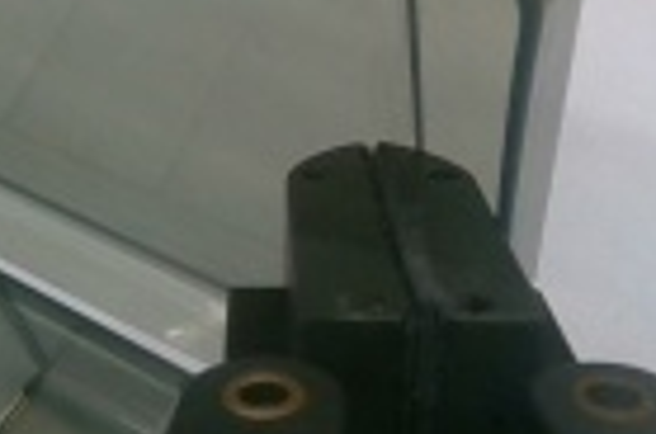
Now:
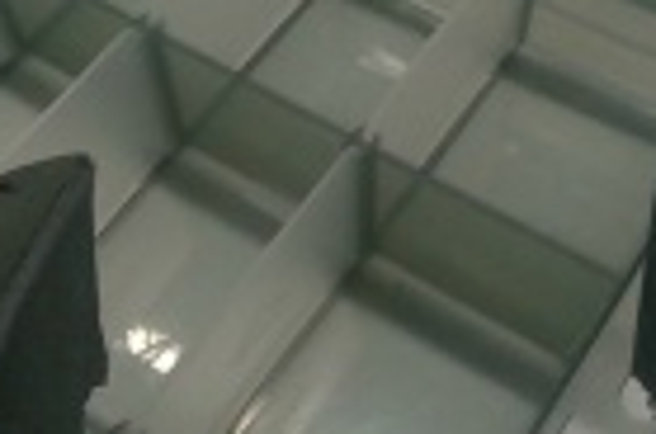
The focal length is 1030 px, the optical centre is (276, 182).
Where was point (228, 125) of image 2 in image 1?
out of view
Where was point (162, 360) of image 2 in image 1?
out of view
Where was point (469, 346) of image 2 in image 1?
out of view
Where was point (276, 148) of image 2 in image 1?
out of view
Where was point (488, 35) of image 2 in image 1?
out of view
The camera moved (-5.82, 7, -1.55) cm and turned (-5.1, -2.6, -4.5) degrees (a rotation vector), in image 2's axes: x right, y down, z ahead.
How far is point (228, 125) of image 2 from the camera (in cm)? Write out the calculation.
In image 1: out of view, so can't triangulate
Depth by eye ≈ 20.4 cm
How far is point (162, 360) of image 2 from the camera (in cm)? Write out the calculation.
In image 1: out of view, so can't triangulate
Depth by eye ≈ 20.1 cm
